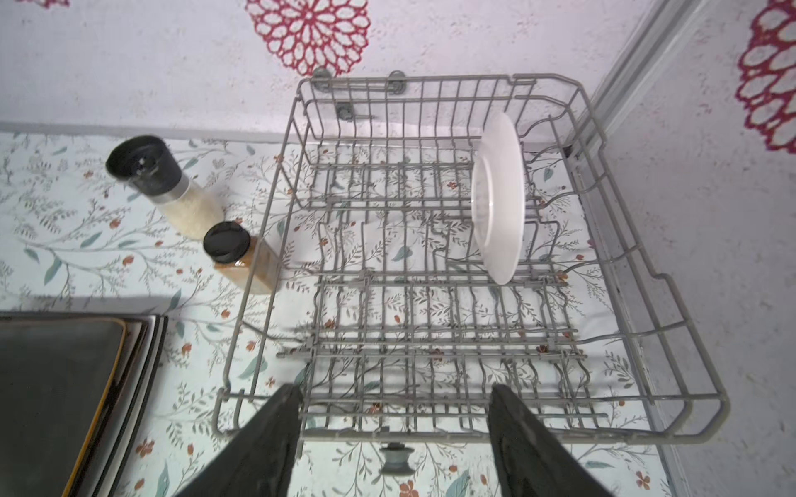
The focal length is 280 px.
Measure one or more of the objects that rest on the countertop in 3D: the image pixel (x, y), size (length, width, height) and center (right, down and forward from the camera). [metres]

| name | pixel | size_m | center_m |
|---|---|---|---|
| spice jar | [235, 253] | [0.054, 0.044, 0.107] | [-0.173, 0.023, 0.328] |

